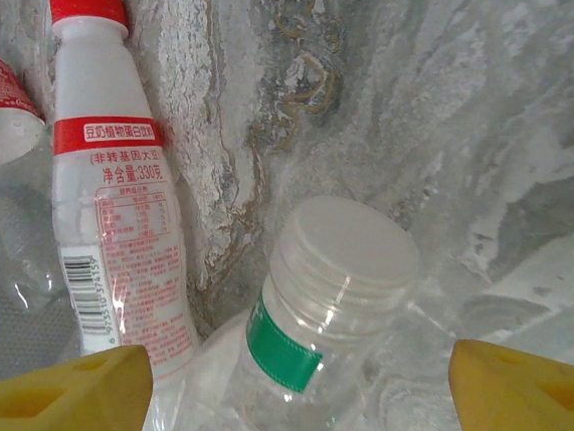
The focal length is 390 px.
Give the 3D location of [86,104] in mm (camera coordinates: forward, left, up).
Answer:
(165, 84, 46)

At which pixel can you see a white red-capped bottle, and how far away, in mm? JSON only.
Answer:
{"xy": [116, 215], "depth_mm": 162}

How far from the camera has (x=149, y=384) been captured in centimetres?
9.5

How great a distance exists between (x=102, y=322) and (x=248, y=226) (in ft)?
0.240

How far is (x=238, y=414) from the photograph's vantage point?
0.123 meters

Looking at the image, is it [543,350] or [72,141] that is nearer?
[543,350]

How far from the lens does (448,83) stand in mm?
110

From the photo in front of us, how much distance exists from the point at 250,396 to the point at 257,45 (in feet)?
0.402

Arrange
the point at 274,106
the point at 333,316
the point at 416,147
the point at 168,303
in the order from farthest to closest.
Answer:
the point at 168,303, the point at 274,106, the point at 416,147, the point at 333,316

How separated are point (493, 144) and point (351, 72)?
4.9 centimetres

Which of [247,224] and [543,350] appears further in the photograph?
[247,224]

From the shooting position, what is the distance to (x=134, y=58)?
19.4cm

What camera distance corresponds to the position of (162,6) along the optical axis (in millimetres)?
173

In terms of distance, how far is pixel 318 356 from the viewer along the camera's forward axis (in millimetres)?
106

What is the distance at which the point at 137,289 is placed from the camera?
16.7 centimetres

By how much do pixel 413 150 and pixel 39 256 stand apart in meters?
0.208

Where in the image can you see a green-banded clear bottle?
(321,315)

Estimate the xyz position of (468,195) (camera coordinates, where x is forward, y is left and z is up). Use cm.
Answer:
(11.5, -5.4, 0.6)

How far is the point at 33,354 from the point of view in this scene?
0.813 feet
